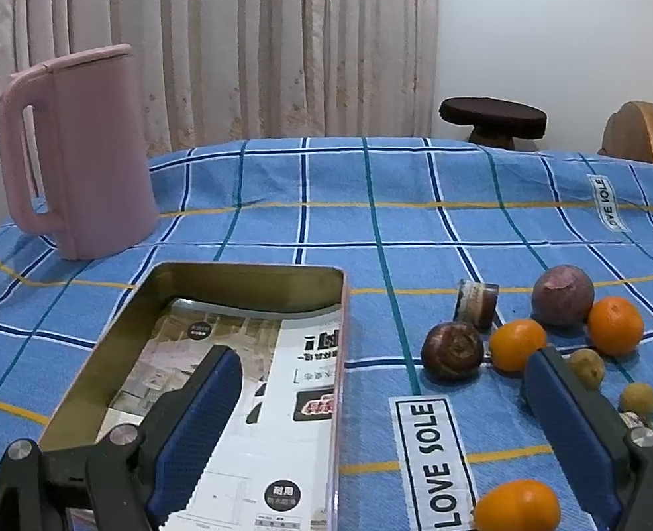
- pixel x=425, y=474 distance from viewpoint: 189 millimetres
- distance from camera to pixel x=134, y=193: 408 millimetres
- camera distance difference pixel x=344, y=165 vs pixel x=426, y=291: 152 millimetres
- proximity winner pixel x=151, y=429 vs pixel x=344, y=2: pixel x=151, y=429
